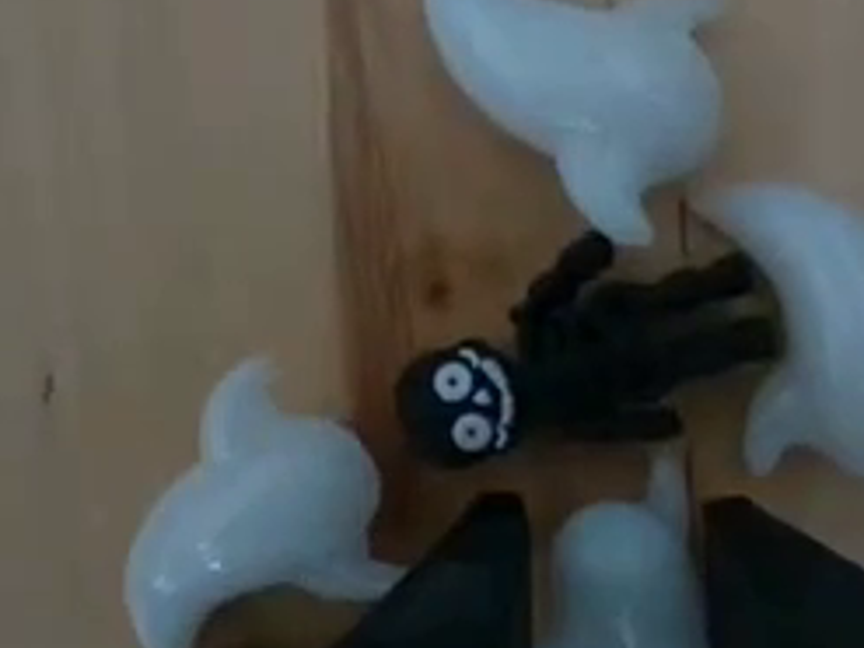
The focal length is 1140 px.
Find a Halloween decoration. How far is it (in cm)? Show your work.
Location: (564, 89)
Edge pixels: (437, 55), (717, 134)
Span in pixels = √((717 − 437)² + (134 − 55)²) = 291 px
Actual span ≈ 2.5 cm
Distance = focal length × actual span / span in pixels = 1140 × 2.5 / 291 = 9.8 cm
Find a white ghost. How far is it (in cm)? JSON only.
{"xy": [627, 607], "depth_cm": 10.5}
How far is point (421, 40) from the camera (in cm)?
10.1
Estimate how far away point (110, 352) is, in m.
0.10
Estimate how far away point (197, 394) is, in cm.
10.5
